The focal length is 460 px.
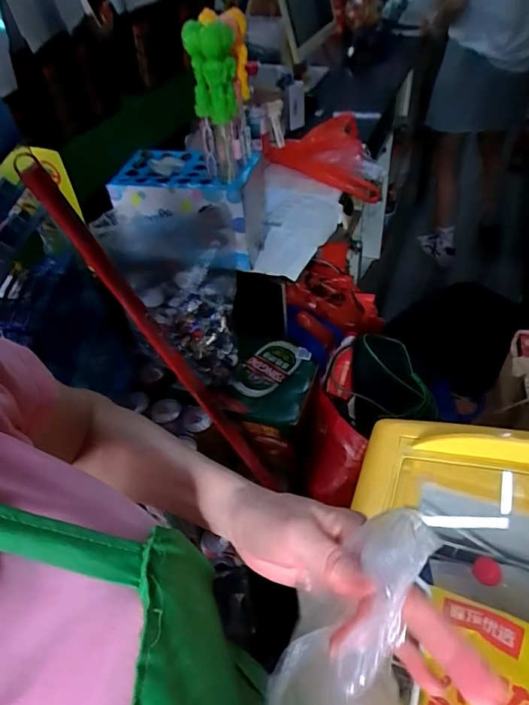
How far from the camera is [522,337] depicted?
80.4 centimetres

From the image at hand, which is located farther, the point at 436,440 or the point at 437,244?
the point at 437,244

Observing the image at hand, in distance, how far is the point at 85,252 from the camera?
47.7 cm

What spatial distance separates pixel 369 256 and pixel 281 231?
118.4 centimetres

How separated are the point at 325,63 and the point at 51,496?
1.645m

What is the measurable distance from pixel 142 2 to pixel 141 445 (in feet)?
2.407

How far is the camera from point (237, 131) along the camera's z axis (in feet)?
2.345

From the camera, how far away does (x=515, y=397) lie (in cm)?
74.2

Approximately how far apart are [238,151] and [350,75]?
107.3cm

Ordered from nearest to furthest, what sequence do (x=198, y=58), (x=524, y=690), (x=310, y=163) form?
(x=524, y=690), (x=198, y=58), (x=310, y=163)

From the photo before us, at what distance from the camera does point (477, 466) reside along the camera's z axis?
53.7cm

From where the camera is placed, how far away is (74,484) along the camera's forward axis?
9.50 inches

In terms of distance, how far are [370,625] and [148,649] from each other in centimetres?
10.2

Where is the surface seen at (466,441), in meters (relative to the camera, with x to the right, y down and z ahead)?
(0.234, 0.103, 0.530)

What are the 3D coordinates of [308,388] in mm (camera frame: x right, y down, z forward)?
(80, 65, 832)

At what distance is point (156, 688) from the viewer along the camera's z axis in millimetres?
202

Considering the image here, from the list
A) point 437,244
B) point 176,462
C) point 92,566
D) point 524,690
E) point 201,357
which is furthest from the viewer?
point 437,244

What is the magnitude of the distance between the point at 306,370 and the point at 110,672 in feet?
2.271

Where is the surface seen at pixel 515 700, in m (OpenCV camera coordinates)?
(0.246, 0.342, 0.449)

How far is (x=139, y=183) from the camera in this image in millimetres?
740

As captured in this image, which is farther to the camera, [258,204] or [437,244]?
[437,244]

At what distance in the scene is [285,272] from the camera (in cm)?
78.4

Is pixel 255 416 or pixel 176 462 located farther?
pixel 255 416
